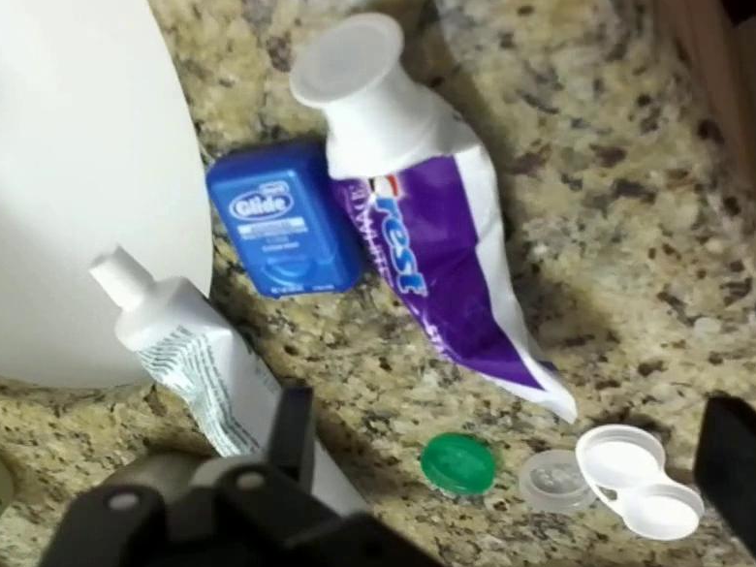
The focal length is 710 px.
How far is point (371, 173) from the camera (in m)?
0.197
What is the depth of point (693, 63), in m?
0.198
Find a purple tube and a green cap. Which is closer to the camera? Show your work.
Purple tube: at (440, 253), depth ~ 21.4 cm
Green cap: at (458, 465), depth ~ 30.9 cm
Depths: 21.4 < 30.9
Closer: purple tube
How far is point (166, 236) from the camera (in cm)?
27.9
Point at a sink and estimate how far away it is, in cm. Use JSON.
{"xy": [4, 225], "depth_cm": 32.1}
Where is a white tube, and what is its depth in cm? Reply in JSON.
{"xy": [202, 357], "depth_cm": 27.4}
